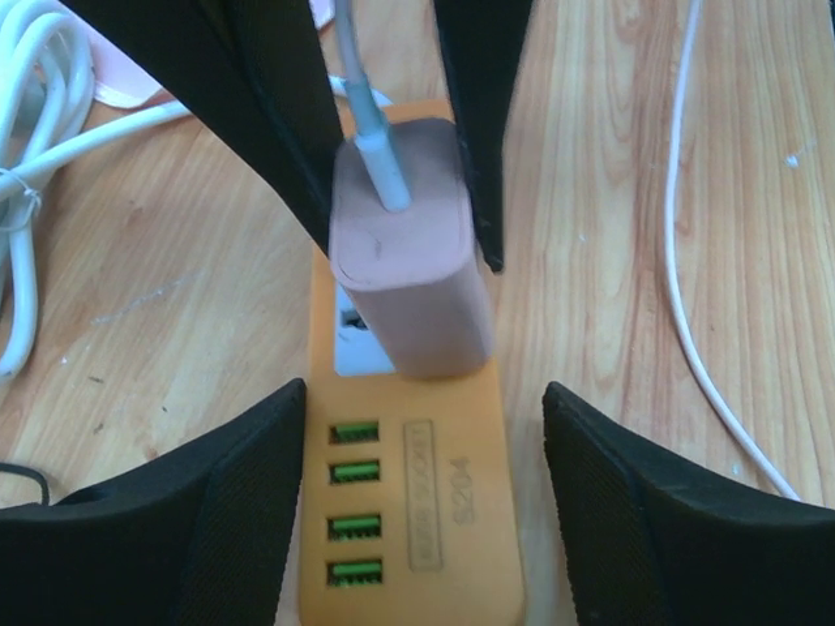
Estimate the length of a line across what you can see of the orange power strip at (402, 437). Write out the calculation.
True size ≈ 4.7 cm
Edges: (305, 437), (505, 437)
Apparent size = 505 - 305 = 200 px
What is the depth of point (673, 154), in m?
0.197
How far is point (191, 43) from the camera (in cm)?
7.9
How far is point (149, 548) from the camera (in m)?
0.065
